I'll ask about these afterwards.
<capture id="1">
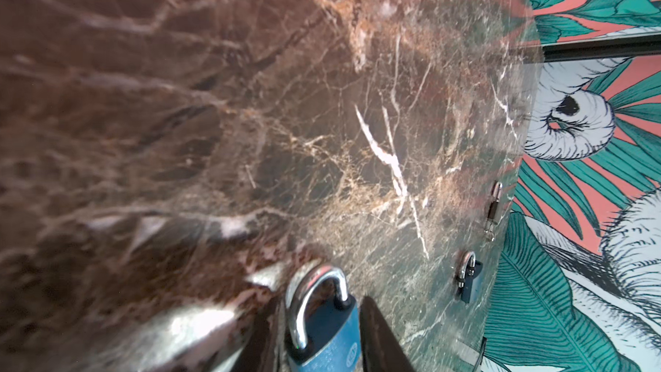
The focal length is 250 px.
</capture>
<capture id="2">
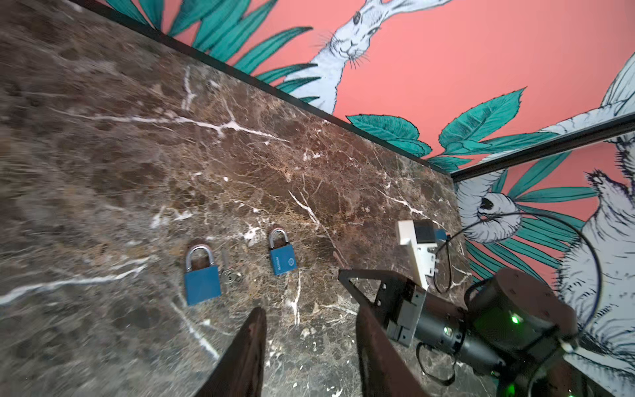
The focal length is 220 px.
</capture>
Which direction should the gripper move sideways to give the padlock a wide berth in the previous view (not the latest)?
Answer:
left
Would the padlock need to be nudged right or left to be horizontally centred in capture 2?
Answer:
right
